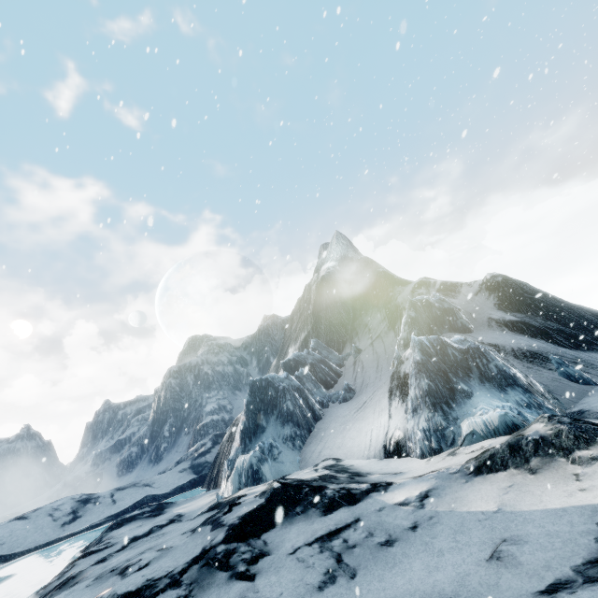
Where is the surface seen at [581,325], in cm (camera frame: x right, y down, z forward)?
(2137, 201, 2261)

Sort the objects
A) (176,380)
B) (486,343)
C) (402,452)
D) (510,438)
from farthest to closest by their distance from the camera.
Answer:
(176,380), (486,343), (402,452), (510,438)

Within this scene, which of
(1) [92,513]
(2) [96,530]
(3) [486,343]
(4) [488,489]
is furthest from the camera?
(1) [92,513]

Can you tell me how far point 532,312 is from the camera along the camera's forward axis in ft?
80.4

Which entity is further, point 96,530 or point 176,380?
point 176,380

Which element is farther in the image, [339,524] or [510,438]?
[510,438]

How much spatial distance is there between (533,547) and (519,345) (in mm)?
19239

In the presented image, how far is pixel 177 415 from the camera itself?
2425 inches

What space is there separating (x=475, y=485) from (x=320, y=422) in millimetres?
15821

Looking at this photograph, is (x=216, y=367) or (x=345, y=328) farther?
(x=216, y=367)

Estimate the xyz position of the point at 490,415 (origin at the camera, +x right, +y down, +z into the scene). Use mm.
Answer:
(7834, 4769, 12258)

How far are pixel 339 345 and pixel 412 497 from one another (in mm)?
29373

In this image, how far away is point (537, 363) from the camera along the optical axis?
18859 mm

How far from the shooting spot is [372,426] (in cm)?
1877

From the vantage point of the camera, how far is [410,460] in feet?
46.0

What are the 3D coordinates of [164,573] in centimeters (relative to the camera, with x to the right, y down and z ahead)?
(-359, 734, 801)

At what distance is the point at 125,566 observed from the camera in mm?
9188

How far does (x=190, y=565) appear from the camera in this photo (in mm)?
7949

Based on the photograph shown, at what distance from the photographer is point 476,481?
8.38 metres

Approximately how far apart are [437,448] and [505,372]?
598 cm

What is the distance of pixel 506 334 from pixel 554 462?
58.1ft

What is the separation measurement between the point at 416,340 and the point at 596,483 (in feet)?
44.0

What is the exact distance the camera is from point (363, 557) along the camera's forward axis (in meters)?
6.68
